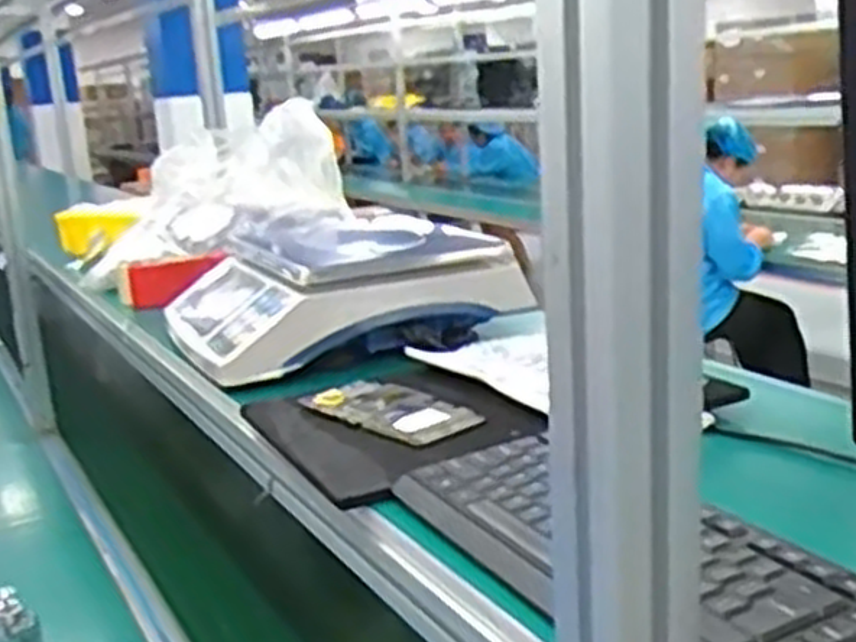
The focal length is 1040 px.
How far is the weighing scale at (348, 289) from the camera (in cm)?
114.3
